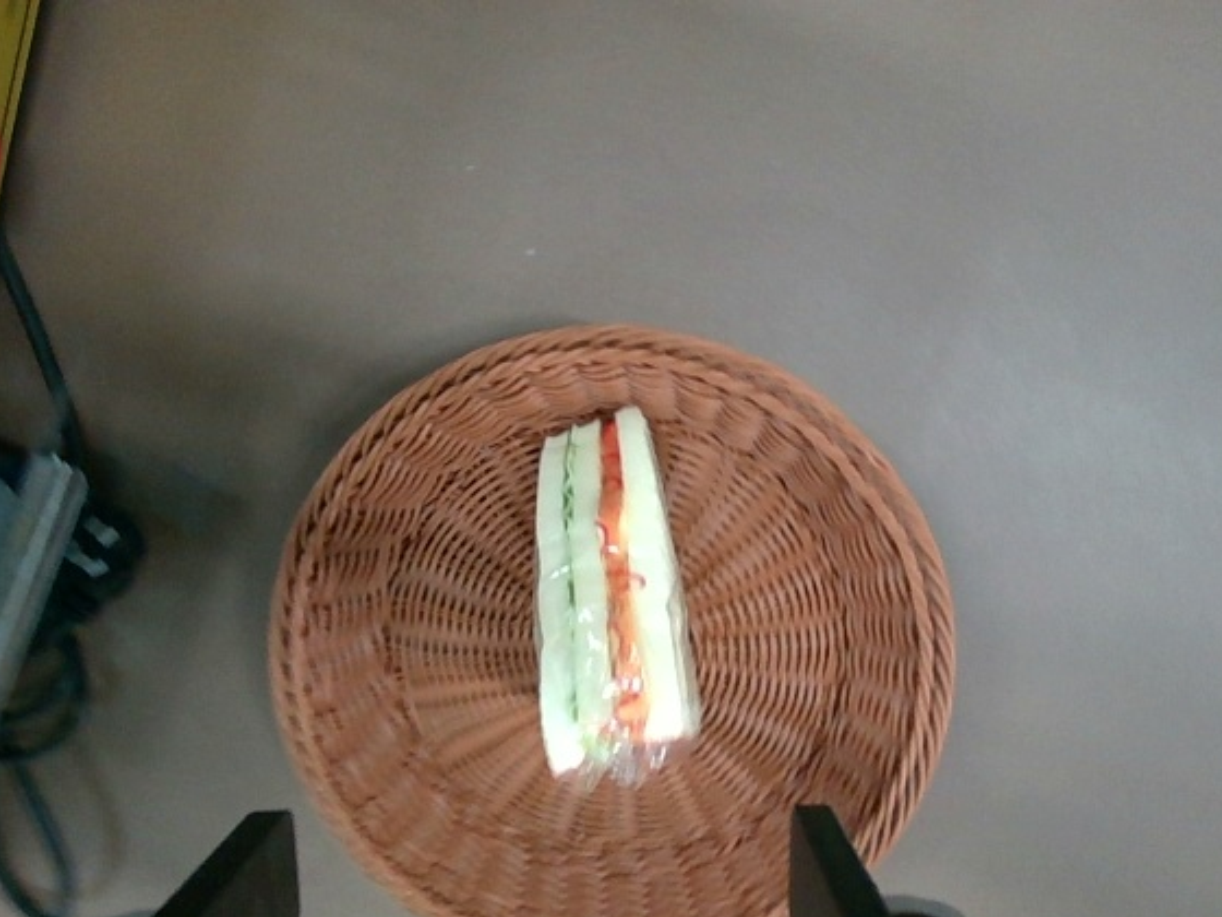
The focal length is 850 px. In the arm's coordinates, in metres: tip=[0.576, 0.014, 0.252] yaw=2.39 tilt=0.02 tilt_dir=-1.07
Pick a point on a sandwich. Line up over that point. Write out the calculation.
Sandwich: pixel (616, 597)
Spot straight below the gripper: (632, 619)
Error right in the picture ≈ -0.007 m
Error up in the picture ≈ 0.006 m
Picture right, in the arm's axes = (cos(yaw), sin(yaw)) = (cos(2.39), sin(2.39)) = (-0.731, 0.683)
Picture up, in the arm's axes = (-sin(yaw), cos(yaw)) = (-0.683, -0.731)
Move = error right × picture right + error up × picture up = -0.007 × (-0.731, 0.683) + 0.006 × (-0.683, -0.731) = (0.001, -0.009) m
Goal = tip + move = (0.576, 0.014) + (0.001, -0.009) = (0.577, 0.005) m
Length of the move = √(0.001² + (-0.009)²) = 0.009 m
Lined up already (within 0.02 m)? 0.009 < 0.02, so yes
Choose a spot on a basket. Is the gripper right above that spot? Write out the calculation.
Basket: pixel (396, 658)
Spot straight below the gripper: (632, 619)
Error right in the picture ≈ -0.120 m
Error up in the picture ≈ -0.043 m
Picture right, in the arm's axes = (cos(yaw), sin(yaw)) = (cos(2.39), sin(2.39)) = (-0.731, 0.683)
Picture up, in the arm's axes = (-sin(yaw), cos(yaw)) = (-0.683, -0.731)
Move = error right × picture right + error up × picture up = -0.120 × (-0.731, 0.683) + (-0.043) × (-0.683, -0.731) = (0.117, -0.051) m
Goal = tip + move = (0.576, 0.014) + (0.117, -0.051) = (0.693, -0.037) m
Length of the move = √(0.117² + (-0.051)²) = 0.128 m
Lined up (within 0.02 m)? 0.128 ≥ 0.02, so no
